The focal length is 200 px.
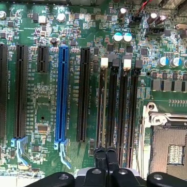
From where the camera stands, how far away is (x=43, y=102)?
20.1cm

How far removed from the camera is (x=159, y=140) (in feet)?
0.662

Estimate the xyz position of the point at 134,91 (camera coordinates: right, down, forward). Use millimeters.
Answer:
(40, -2, 198)

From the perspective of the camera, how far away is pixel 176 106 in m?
0.203

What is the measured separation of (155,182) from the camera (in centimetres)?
10.1

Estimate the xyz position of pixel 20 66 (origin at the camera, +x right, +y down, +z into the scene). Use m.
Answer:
(-0.068, -0.025, 0.190)

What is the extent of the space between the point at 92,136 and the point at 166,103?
8.0cm

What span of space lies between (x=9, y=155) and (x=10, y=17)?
0.137m

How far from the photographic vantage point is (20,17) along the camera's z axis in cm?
19.8

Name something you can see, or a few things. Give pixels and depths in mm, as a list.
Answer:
- motherboard (43, 106): 201 mm

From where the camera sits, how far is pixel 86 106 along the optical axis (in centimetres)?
19.5

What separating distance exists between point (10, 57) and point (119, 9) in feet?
0.383

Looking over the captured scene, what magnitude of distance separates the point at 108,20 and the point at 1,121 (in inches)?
5.61

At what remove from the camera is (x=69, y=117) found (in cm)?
20.2

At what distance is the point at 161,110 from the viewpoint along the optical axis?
20.3 centimetres
